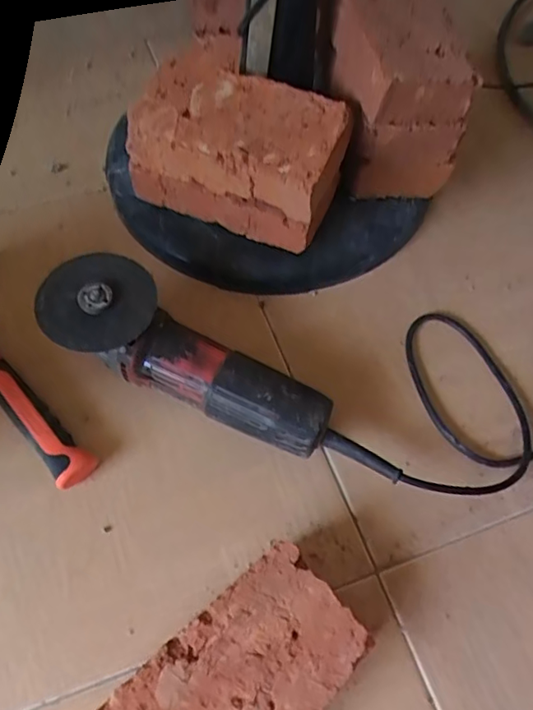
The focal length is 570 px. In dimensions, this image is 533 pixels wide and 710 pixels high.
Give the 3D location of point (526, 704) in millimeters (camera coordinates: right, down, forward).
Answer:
(196, 264, 431)

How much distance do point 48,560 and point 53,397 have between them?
0.147 metres

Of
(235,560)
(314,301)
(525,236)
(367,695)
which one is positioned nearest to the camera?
(367,695)

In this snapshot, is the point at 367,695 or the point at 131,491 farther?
the point at 131,491

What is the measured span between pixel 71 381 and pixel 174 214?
0.658 ft

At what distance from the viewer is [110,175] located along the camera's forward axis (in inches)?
25.71

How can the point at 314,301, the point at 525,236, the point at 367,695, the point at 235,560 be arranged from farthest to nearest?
the point at 525,236 → the point at 314,301 → the point at 235,560 → the point at 367,695

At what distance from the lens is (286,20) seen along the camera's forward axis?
0.489 meters

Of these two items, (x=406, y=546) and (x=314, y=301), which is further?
(x=314, y=301)

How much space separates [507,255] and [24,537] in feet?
1.819

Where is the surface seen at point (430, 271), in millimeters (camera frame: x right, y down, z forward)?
(176, -90, 615)

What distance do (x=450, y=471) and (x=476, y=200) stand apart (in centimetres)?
34.1

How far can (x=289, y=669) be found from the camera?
0.392m

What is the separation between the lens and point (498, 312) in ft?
1.958

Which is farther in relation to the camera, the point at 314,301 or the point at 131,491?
the point at 314,301

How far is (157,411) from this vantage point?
1.728 ft

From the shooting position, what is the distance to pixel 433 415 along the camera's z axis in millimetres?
536

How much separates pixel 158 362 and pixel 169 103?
0.233 m

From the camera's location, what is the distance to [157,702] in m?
0.380

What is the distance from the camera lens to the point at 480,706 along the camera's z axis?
429mm

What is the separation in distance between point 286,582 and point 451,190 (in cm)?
48.0

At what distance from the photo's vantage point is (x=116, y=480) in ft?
1.642

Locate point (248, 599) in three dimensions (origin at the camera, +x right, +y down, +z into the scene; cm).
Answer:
(-1.3, 17.7, 41.3)
